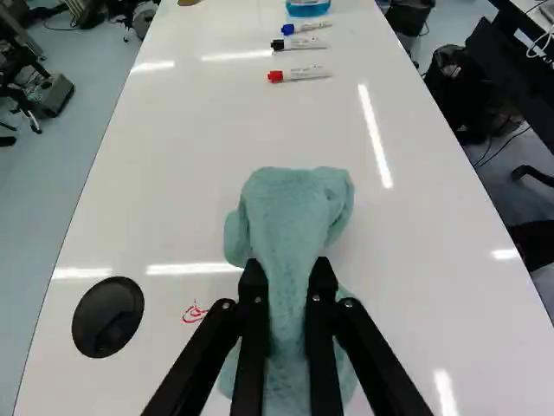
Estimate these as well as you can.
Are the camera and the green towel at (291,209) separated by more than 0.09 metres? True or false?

True.

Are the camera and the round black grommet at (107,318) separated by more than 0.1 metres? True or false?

True.

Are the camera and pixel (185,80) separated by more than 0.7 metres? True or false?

False.

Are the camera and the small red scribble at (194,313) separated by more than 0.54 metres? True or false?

False.

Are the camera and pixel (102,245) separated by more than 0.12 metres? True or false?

True.

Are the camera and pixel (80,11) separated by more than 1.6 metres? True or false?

True.

